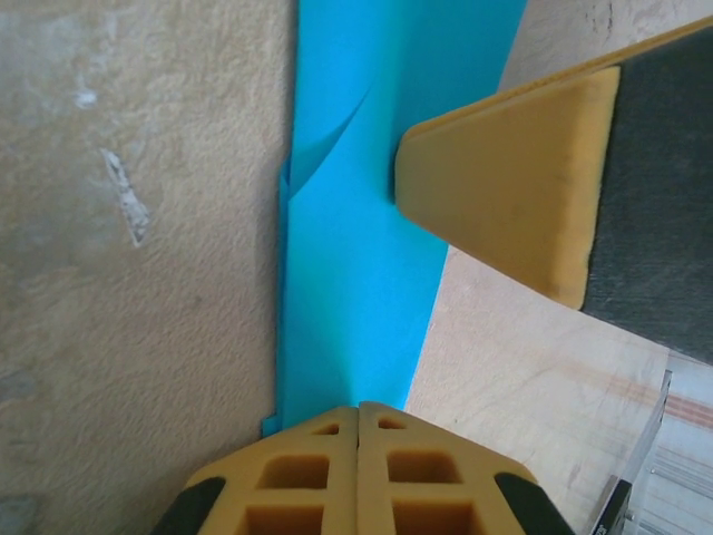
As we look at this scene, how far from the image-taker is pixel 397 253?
0.303 feet

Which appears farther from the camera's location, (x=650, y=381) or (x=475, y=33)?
(x=650, y=381)

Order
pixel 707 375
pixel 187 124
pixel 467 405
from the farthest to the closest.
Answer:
pixel 707 375 > pixel 467 405 > pixel 187 124

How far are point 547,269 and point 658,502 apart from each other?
78.5 centimetres

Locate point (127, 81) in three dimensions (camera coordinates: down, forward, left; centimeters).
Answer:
(-2.2, 5.2, 2.7)

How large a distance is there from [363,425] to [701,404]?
671 mm

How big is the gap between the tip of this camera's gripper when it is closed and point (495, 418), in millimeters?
86

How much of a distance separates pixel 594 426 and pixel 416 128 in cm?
28.7

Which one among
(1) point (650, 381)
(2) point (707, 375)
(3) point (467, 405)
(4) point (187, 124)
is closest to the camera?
(4) point (187, 124)

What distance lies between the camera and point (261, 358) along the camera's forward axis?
0.248 ft

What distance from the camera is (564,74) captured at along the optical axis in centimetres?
6.6

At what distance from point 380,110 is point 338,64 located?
1.2 cm

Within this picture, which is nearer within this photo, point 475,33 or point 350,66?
point 350,66

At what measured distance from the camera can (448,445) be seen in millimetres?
72

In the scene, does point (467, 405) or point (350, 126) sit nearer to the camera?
point (350, 126)

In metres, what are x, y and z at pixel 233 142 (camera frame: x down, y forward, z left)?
(-0.018, 0.064, 0.017)

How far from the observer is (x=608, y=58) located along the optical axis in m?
0.062

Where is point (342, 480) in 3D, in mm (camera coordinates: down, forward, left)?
(31, 63, 1)

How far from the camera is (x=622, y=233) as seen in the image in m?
0.063

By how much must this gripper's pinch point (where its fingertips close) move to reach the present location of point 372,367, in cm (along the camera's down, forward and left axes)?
(-1.2, 0.1, -0.4)

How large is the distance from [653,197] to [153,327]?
2.87 inches

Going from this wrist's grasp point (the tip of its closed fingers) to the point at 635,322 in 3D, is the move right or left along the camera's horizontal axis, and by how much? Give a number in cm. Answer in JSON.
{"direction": "right", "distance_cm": 4.3}

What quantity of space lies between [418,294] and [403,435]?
0.115 feet

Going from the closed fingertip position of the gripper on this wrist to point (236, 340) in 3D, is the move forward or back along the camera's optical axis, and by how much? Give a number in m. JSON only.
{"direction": "back", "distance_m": 0.022}

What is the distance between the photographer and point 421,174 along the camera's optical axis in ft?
0.268

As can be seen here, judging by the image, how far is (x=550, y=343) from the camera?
0.614ft

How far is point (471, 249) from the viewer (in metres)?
0.077
